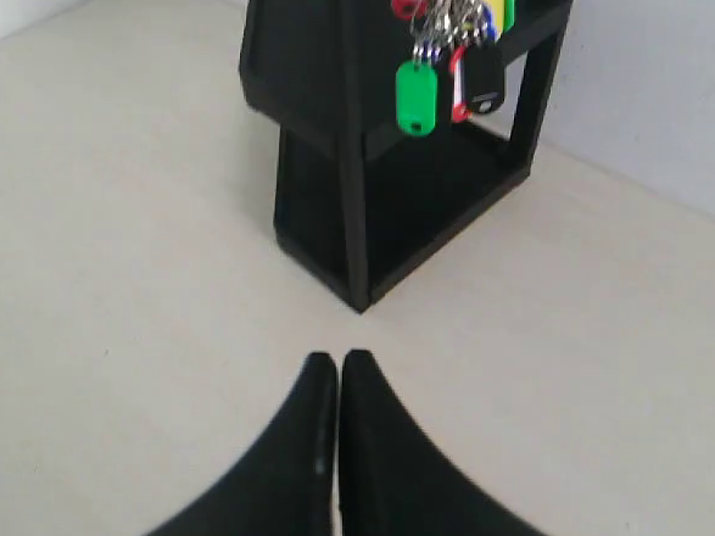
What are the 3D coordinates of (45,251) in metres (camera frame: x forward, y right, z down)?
(0.530, -0.276, -0.015)

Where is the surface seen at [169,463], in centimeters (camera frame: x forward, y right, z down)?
(40.4, -12.4, 12.9)

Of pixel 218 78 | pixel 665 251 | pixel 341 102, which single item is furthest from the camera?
pixel 218 78

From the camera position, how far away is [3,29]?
29.86 inches

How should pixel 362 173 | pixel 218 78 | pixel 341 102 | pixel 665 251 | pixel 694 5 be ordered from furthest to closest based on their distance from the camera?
1. pixel 218 78
2. pixel 665 251
3. pixel 694 5
4. pixel 362 173
5. pixel 341 102

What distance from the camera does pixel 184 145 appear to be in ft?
2.000

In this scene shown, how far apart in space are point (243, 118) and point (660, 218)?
1.352 ft

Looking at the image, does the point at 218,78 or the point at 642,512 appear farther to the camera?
the point at 218,78

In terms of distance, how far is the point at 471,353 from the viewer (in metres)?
0.440

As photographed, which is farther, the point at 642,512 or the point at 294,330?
the point at 294,330

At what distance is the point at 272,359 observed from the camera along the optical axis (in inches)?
17.61

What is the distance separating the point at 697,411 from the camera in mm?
404

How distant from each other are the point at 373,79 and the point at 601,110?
0.259 meters

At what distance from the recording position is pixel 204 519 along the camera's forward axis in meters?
0.065

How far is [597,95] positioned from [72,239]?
1.563 feet

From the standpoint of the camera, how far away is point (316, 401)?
3.74 inches

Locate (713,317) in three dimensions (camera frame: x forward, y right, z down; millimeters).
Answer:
(446, 257, 35)

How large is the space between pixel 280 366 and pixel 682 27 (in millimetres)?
378

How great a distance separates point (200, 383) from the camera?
0.440 meters

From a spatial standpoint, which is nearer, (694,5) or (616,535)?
(616,535)

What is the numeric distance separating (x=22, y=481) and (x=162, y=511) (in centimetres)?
10.1

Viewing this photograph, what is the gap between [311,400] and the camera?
0.313 ft

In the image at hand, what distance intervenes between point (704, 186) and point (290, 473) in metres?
0.525
